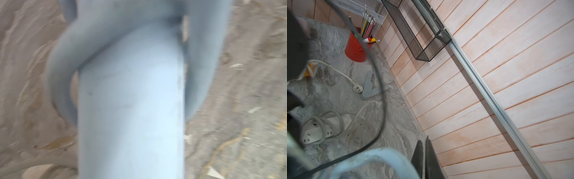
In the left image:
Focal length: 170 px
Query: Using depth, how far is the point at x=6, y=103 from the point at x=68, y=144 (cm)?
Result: Approx. 12.2 centimeters
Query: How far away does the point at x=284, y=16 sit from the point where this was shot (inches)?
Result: Approx. 9.6 inches
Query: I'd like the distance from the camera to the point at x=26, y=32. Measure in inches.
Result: Approx. 10.9 inches
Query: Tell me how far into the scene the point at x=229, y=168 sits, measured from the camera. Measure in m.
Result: Approx. 0.200 meters
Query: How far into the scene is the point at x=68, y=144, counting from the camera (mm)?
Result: Approx. 223 millimeters
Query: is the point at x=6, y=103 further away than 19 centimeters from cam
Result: Yes
